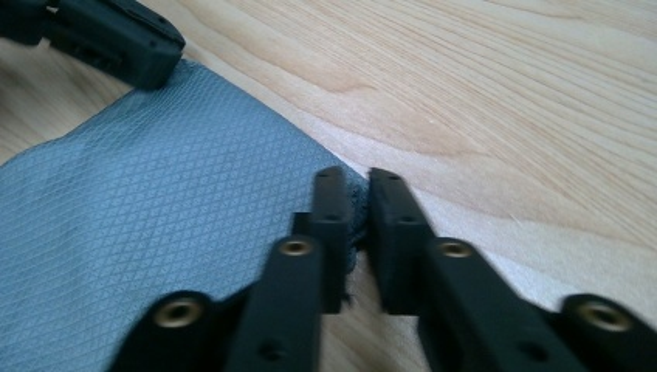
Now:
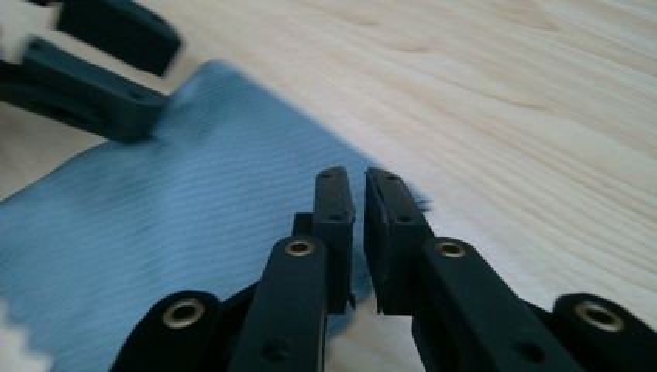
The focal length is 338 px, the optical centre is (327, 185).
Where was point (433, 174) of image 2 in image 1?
[467, 76]
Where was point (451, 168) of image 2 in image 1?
[486, 70]
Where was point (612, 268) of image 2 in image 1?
[652, 150]
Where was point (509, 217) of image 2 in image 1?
[544, 110]
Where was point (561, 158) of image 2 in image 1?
[598, 59]
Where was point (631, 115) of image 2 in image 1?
out of view
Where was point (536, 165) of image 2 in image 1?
[572, 65]
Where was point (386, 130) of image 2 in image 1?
[421, 41]
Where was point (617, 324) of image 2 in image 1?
on the gripper
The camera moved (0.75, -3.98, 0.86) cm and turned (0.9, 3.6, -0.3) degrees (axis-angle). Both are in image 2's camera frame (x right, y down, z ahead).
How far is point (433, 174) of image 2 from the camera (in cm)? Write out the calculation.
In image 1: (467, 76)
Lens distortion: small
With the camera's turn undone = (467, 76) rotated by (-0.9, -3.6, 0.3) degrees = (443, 85)
Shift in y = 85 - 174 = -89 px
Pixels from centre = 85 - 185 = -100 px
Depth = (focal length · move down - pixels from centre · move ahead) / shift = (338 · (-3.98) - (-100) · 0.86) / (-89) = (-1345.24 - (-86)) / (-89) = -1259.24 / (-89) = 14.1 cm
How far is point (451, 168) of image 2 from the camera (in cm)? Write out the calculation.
In image 1: (486, 70)
Lens distortion: small
With the camera's turn undone = (486, 70) rotated by (-0.9, -3.6, 0.3) degrees = (461, 80)
Shift in y = 80 - 168 = -88 px
Pixels from centre = 80 - 185 = -105 px
Depth = (focal length · move down - pixels from centre · move ahead) / shift = (338 · (-3.98) - (-105) · 0.86) / (-88) = (-1345.24 - (-90.3)) / (-88) = -1254.94 / (-88) = 14.3 cm
